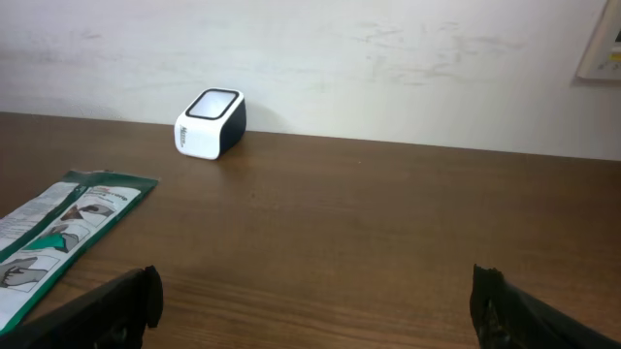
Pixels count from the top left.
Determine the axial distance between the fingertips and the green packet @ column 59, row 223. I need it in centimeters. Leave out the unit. 22.4
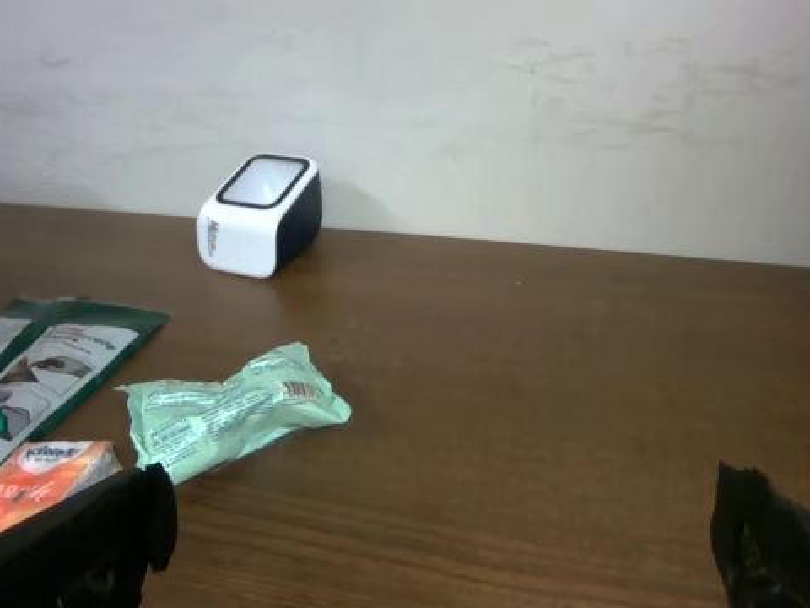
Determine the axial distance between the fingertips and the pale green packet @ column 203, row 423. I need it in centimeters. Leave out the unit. 17.3
